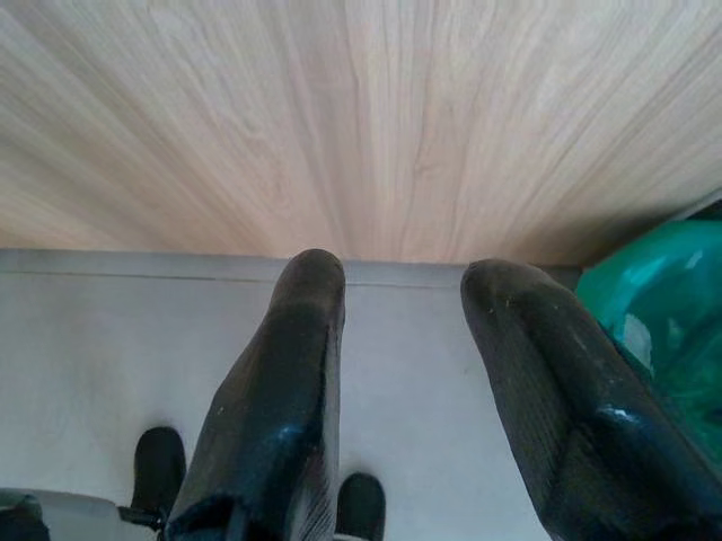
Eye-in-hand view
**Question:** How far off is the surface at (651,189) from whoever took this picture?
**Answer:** 38.4 centimeters.

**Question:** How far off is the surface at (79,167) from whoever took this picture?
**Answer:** 43.5 centimeters.

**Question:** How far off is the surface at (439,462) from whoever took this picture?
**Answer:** 61.5 centimeters.

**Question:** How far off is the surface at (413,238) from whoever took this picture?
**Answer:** 55.1 centimeters.

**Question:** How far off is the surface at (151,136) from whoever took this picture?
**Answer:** 36.5 centimeters.

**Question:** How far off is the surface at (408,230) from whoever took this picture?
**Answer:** 52.4 centimeters.

